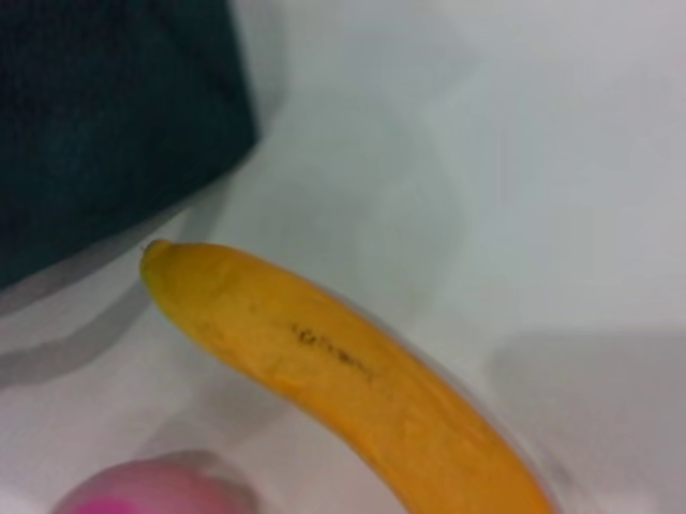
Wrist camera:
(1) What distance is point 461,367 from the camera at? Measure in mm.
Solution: 217 millimeters.
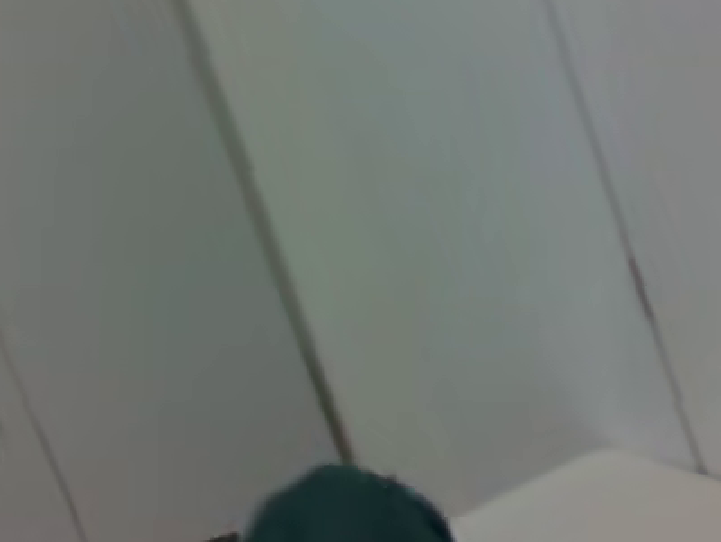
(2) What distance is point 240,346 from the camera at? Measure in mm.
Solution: 1434 millimeters.
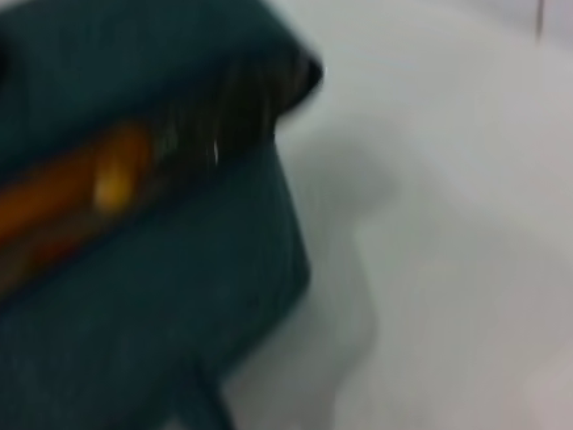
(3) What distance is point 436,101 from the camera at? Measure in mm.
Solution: 439 millimeters.
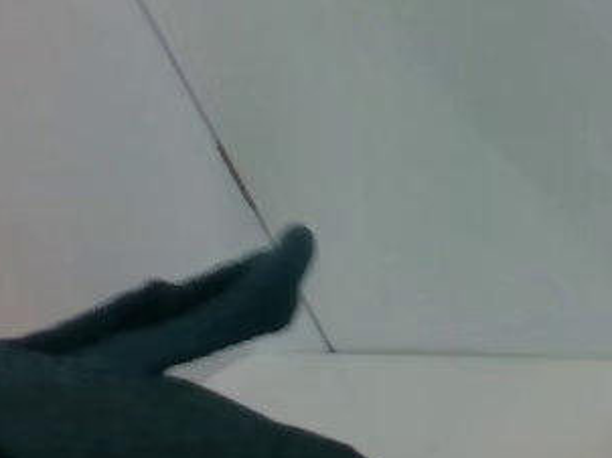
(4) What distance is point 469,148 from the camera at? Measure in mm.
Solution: 552 millimeters.
